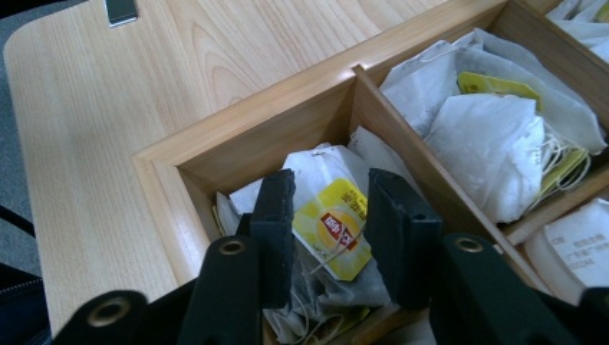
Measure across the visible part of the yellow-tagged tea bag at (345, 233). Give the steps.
Real size: about 2.7 cm
Opposite edges: (313, 199), (370, 259)
Size in the image = sqrt((370 - 313)^2 + (259 - 199)^2) = 83 px
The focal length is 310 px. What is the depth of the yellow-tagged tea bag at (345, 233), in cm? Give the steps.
Depth = focal length * real size / size in the image = 310 * 2.7 / 83 = 10.1 cm
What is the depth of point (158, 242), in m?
0.162
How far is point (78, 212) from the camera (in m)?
0.171
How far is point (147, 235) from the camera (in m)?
0.164
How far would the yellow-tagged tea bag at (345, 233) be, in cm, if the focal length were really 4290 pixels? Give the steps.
Depth = focal length * real size / size in the image = 4290 * 2.7 / 83 = 139.6 cm
